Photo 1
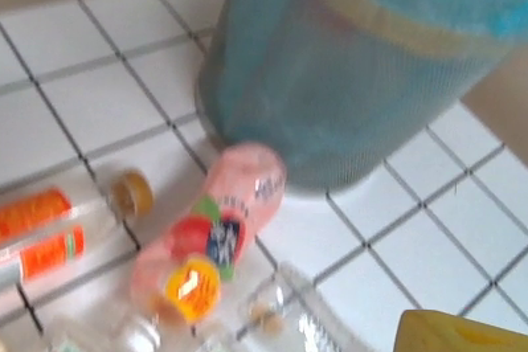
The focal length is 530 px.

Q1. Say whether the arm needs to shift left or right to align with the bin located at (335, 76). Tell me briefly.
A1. Right, judging by the image.

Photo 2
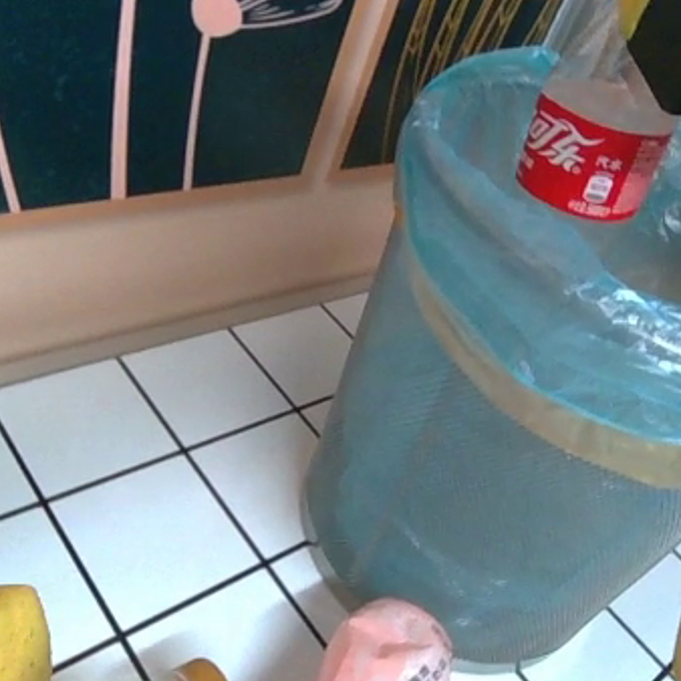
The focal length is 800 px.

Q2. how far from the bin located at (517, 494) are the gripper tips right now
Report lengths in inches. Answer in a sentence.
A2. It's 11.5 inches.

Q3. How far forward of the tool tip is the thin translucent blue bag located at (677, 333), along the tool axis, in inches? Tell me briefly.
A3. 7.7 inches from the fingertips.

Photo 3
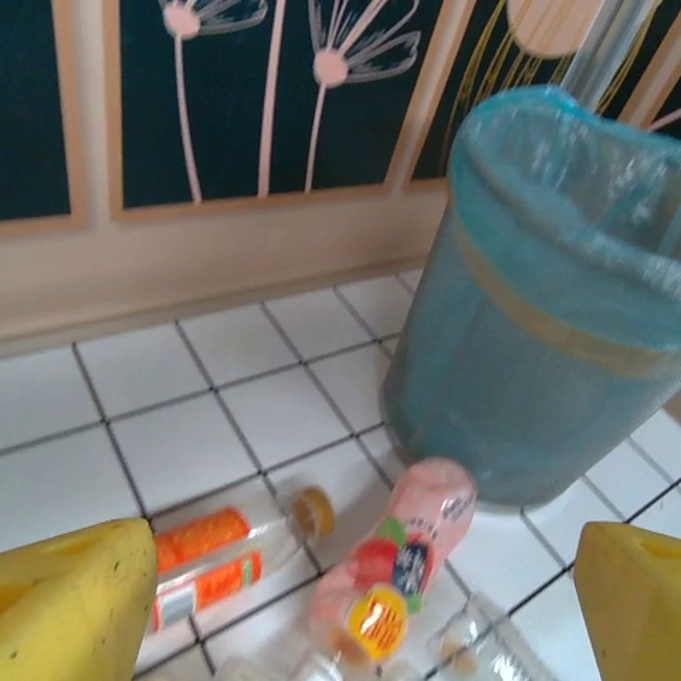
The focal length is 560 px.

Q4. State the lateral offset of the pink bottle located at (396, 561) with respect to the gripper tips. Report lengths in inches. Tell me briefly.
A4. 1.0 inches right or so.

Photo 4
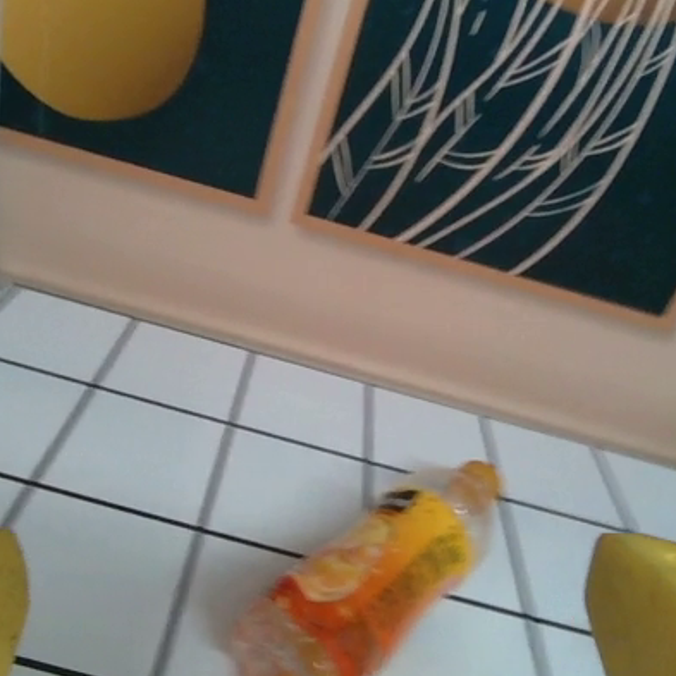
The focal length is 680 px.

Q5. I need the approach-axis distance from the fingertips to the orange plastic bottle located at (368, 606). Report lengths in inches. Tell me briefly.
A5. Estimated 5.7 inches.

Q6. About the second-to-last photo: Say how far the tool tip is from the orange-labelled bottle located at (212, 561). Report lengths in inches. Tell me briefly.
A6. Roughly 12.0 inches.

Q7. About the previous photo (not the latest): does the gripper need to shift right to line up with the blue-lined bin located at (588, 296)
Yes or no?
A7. yes

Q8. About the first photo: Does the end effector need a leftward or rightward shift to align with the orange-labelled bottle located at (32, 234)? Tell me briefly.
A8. My answer: left.

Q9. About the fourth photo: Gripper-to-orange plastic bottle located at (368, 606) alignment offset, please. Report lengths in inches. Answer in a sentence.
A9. Adjust 1.2 inches right and 7.0 inches down.

